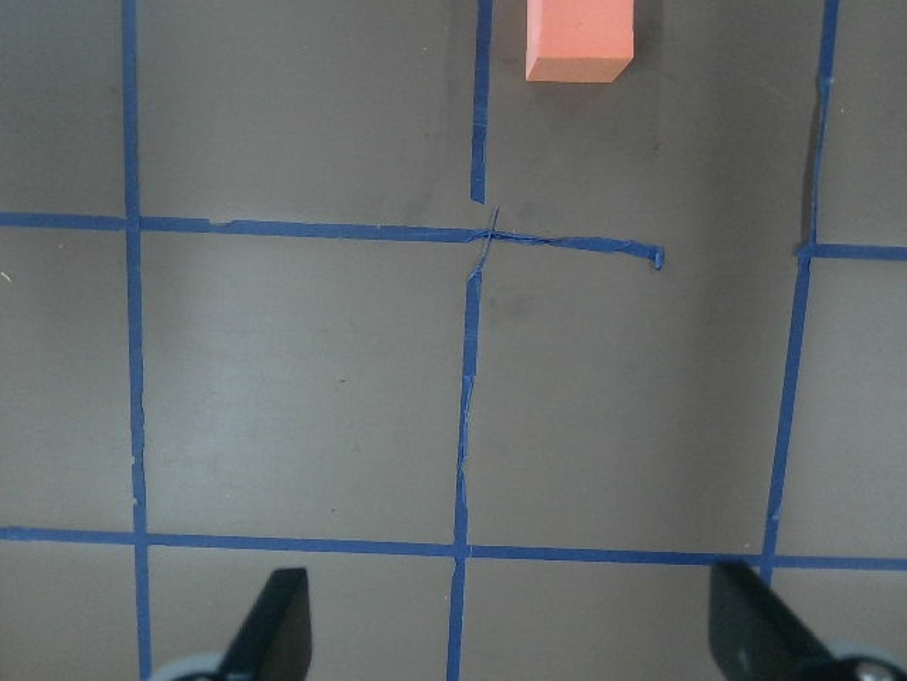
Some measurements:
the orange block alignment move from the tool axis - 6 cm right, 22 cm up.
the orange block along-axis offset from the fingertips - 26 cm.
